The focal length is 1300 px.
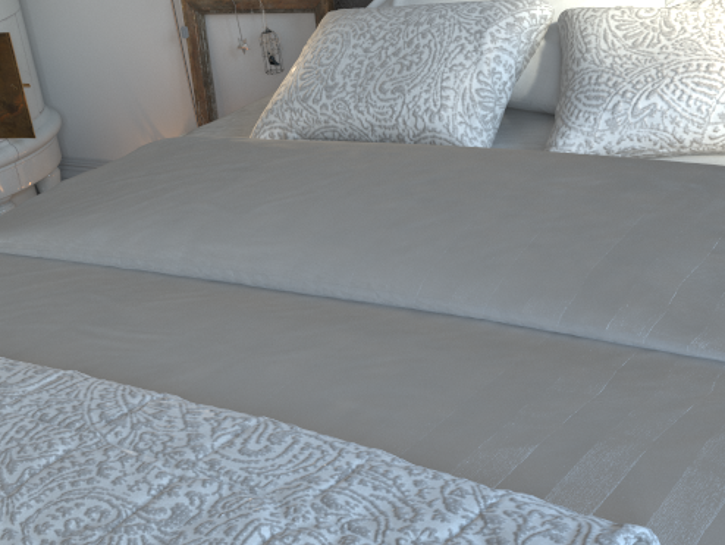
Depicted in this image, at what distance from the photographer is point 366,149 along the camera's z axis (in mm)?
2115

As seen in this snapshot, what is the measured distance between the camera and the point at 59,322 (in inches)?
69.9

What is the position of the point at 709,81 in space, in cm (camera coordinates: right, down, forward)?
(53, -29, 202)

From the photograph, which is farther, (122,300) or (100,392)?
(122,300)

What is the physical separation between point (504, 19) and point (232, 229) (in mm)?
717

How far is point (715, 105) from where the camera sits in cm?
200

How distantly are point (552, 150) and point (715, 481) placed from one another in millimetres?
932

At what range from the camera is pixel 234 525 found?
3.84ft

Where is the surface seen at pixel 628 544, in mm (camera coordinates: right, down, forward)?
(216, 220, 1084)

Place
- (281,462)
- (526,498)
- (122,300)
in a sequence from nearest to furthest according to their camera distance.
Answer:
(526,498) → (281,462) → (122,300)

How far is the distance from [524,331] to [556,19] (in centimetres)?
97

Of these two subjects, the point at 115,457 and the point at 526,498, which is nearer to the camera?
the point at 526,498

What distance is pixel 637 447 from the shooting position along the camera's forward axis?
1.31m

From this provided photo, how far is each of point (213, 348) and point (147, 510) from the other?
1.39ft

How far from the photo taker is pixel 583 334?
1528 mm

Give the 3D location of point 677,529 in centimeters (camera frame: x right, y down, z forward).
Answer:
(28, 23, 119)

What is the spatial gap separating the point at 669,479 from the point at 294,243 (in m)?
0.72

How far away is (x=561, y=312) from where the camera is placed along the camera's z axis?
155cm

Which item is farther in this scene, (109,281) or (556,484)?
(109,281)

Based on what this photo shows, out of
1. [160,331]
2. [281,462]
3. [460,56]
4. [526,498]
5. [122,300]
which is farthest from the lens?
[460,56]

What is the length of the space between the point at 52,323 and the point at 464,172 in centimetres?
63

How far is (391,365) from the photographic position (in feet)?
4.98

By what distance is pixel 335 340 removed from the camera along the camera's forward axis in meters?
1.60
